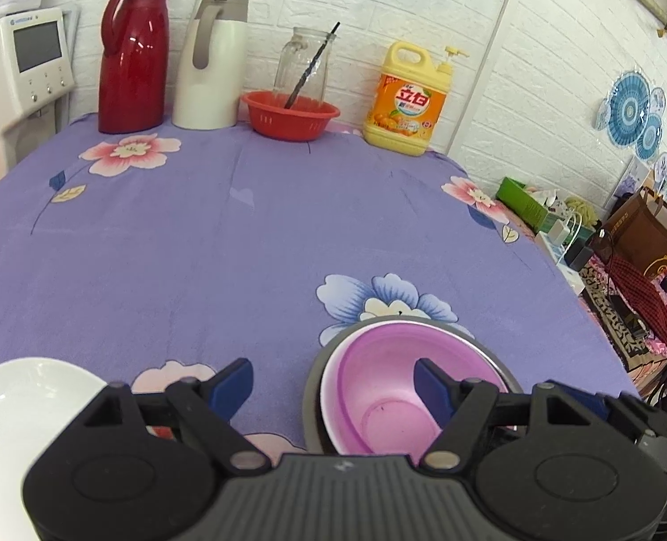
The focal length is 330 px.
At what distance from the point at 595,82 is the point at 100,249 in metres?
1.244

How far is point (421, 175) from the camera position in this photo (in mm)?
575

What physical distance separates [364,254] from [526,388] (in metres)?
0.205

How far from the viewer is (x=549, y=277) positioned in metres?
0.408

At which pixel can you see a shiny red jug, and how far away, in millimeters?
(132, 64), 406 millimeters

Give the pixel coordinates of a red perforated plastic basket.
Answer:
(290,115)

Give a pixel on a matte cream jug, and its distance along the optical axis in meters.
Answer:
(214, 64), 0.448 meters

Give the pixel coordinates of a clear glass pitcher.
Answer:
(303, 62)

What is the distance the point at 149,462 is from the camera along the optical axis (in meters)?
0.052

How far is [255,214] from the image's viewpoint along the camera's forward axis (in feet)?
1.130

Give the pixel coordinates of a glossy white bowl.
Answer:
(21,401)

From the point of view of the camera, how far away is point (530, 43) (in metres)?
0.594

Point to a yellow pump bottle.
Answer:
(408, 104)

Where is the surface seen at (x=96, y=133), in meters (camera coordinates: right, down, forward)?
(-0.429, -0.251, 0.447)

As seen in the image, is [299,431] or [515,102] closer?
[299,431]

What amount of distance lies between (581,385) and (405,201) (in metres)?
0.338

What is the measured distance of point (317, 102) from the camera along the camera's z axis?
551 millimetres

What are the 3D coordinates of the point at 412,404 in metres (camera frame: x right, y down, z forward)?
(0.048, 0.082, 0.186)

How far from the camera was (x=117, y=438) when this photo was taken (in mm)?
57

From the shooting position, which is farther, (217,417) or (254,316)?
(254,316)

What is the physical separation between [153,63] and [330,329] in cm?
54.9

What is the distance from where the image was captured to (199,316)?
0.225m

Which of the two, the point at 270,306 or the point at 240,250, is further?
the point at 240,250
